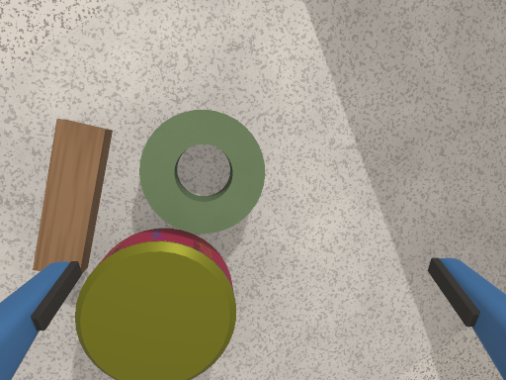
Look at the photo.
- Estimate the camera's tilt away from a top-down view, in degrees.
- approx. 12°
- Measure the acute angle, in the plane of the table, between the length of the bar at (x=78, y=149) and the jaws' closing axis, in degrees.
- approx. 76°
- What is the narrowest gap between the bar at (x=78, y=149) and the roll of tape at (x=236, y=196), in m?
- approx. 0.02 metres
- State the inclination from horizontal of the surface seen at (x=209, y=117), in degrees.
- approx. 0°
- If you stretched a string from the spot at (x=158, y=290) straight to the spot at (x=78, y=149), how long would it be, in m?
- approx. 0.09 metres
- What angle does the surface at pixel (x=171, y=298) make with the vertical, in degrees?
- approx. 90°
